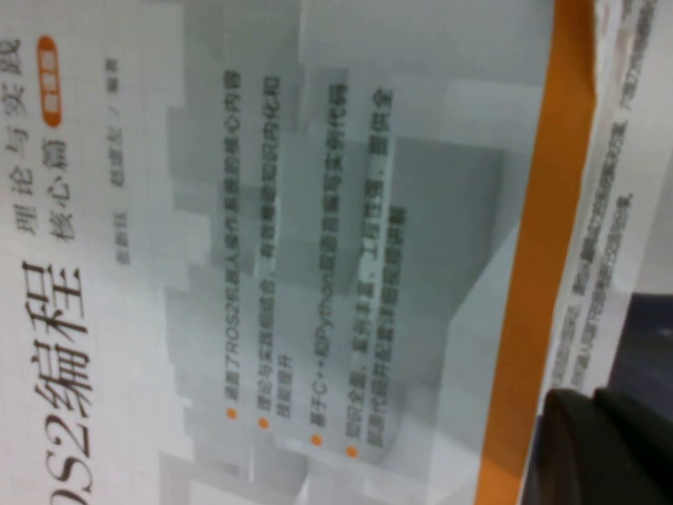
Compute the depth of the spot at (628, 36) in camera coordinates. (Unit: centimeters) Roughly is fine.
The depth is 13 cm.
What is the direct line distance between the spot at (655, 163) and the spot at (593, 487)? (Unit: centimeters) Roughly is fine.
8 cm or so.
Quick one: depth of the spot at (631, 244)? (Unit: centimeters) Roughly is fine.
Looks like 14 cm.
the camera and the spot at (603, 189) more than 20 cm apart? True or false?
False.
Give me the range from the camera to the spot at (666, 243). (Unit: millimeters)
It's 138 mm away.
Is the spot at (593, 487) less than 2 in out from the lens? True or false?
False.
